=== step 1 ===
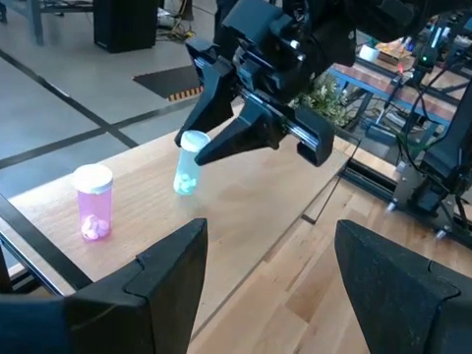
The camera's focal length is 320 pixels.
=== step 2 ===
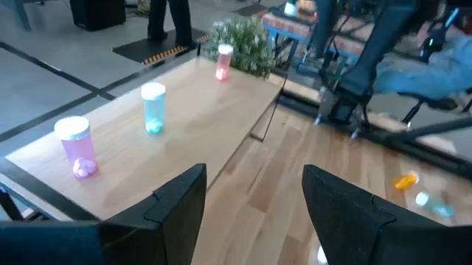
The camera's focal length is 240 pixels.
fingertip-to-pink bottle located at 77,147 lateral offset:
15.9 cm to the left
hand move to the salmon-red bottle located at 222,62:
3.9 cm to the left; 3.0 cm up; 36.3 cm forward
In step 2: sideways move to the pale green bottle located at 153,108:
11.2 cm to the left
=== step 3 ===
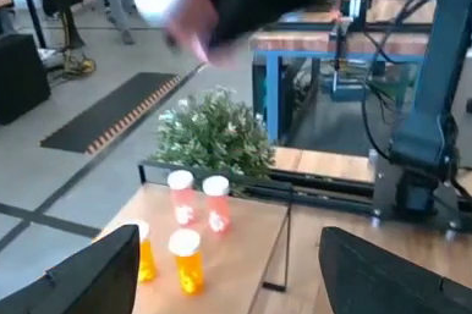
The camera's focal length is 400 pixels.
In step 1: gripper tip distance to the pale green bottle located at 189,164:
20.6 cm
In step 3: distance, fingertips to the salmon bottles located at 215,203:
32.4 cm
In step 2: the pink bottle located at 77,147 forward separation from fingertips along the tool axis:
10.5 cm
